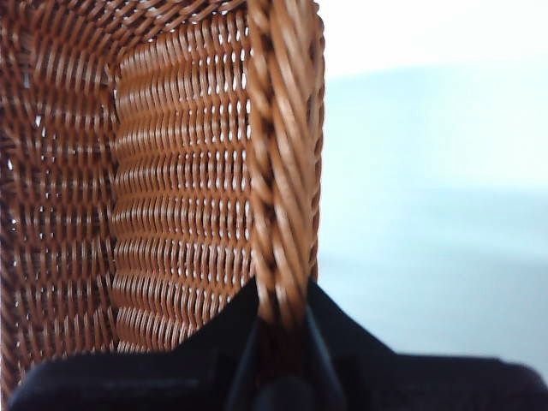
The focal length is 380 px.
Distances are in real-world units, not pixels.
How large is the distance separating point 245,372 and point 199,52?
0.545 ft

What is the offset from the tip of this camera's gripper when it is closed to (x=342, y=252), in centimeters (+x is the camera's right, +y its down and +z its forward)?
(4.7, 0.8, 17.6)

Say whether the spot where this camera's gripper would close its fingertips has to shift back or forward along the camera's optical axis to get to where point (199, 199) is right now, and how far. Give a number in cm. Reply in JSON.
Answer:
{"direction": "forward", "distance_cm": 7.3}

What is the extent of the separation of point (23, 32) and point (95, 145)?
70 millimetres

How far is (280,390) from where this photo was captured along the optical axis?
0.09 m

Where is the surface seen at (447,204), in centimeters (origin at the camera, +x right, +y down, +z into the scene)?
(11.9, 0.0, 27.7)

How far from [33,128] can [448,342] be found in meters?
0.28

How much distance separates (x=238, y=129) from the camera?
7.21 inches

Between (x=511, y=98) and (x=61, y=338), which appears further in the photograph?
(x=511, y=98)

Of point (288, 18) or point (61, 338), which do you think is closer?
point (288, 18)

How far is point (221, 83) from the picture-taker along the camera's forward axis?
0.625 feet

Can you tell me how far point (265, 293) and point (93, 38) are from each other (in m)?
0.20

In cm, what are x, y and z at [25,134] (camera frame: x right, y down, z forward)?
(-14.4, -3.9, 21.8)

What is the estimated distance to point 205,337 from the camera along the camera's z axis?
85 millimetres

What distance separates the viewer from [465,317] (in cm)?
24.7

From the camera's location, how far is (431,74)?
323 millimetres

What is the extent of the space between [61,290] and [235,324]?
180 mm

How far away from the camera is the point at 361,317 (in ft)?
0.90

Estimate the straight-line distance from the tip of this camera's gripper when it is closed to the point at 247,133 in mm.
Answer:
85

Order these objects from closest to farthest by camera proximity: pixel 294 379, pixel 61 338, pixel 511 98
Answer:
pixel 294 379 → pixel 61 338 → pixel 511 98

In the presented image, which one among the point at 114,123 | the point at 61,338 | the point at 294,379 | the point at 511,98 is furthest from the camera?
the point at 511,98

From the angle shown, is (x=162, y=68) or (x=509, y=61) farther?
(x=509, y=61)

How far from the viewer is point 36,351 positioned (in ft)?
0.70

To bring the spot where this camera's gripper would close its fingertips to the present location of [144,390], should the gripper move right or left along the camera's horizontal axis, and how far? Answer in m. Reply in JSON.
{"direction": "left", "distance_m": 0.020}

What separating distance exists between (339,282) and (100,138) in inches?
7.58

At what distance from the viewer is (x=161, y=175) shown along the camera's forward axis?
21.4 cm

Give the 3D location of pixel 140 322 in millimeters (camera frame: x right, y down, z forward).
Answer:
(-79, 67, 220)
